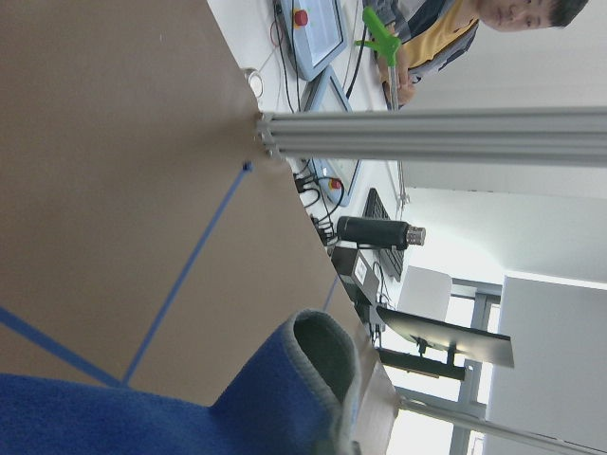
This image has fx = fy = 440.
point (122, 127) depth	45.1 centimetres
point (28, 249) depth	38.1 centimetres
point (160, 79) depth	48.7 centimetres
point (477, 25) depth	146.9 centimetres
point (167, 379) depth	54.2 centimetres
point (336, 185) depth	105.2 centimetres
